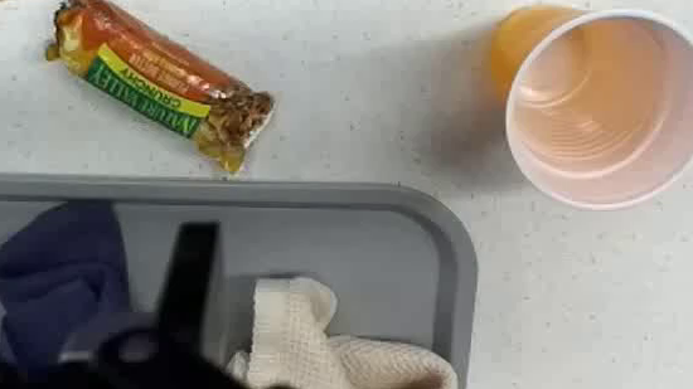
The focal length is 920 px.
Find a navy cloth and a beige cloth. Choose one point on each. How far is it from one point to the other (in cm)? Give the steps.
Navy cloth: pixel (57, 270), depth ≈ 52.9 cm
Beige cloth: pixel (382, 383), depth ≈ 56.6 cm
Difference in the image plane ≈ 20.4 cm
Depth difference = 56.6 − 52.9 = 3.7 cm
Distance = √(difference in the image plane² + depth difference²) = √(20.4² + 3.7²) = 20.7 cm
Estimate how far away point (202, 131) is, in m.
0.502
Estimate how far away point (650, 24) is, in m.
0.408
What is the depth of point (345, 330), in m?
0.560
